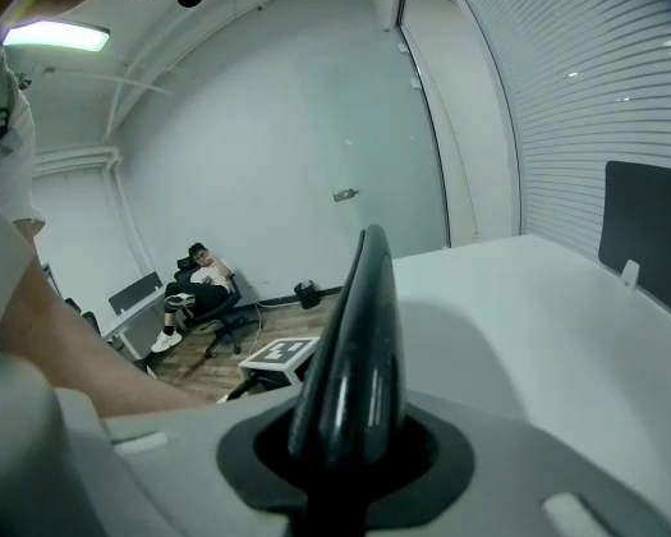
Please tell me whether the point at (225, 188) or the point at (201, 307) is farther from the camera. point at (225, 188)
Depth check: is the seated person at (202, 283) in front of the point at (254, 280) from the camera's point of view? (yes/no) yes
From where this photo was taken, how far away is the point at (307, 201)? Measure in meters. Just the number. 1.78
Based on this photo, what's the distance between the seated person at (202, 283) and the point at (307, 201)? Measure in meters. Just the number. 1.26
Tell me how far into the scene the point at (459, 165) sits, measured from the camera. Measure in meters. Just the number. 1.49
distance from camera to the point at (409, 198)? Measure in meters. Just the number. 1.49
What's the distance to the point at (284, 170) from the camera position? Measure in meters. Just the number. 1.71
